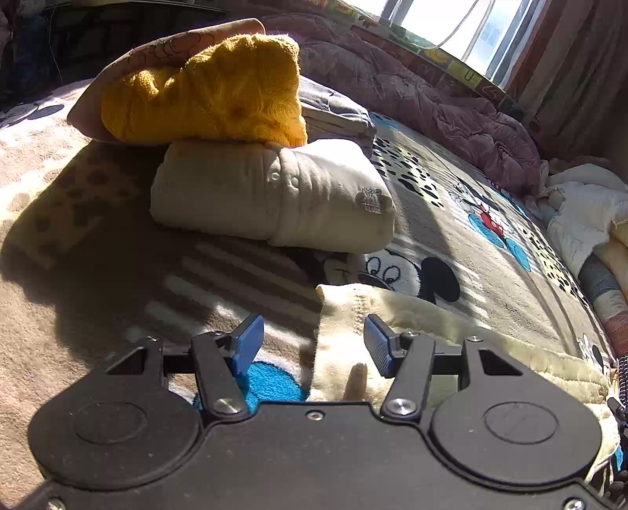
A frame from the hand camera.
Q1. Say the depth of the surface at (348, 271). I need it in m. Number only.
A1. 0.254

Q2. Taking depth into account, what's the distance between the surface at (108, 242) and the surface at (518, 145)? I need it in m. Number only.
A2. 1.462

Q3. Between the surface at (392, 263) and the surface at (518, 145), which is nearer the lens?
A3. surface at (392, 263)

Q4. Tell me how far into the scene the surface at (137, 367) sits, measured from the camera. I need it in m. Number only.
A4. 0.077

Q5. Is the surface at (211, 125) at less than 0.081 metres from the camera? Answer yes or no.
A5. No

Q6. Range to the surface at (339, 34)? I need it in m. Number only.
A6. 1.033

